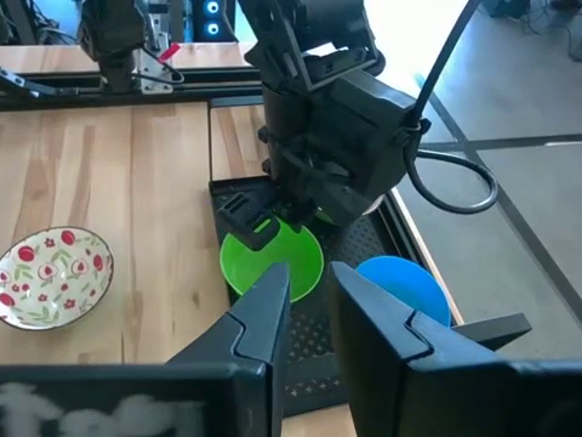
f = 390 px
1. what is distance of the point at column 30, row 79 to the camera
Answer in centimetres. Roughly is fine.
Maybe 65 centimetres.
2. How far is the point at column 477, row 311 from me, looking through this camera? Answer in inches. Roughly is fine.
It's about 58 inches away.
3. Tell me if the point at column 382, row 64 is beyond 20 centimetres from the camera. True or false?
True.
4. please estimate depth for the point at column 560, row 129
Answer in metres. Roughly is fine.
Depth: 2.28 metres.
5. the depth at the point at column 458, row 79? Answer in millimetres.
About 2489 millimetres from the camera.
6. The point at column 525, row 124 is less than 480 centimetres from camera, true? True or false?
True.
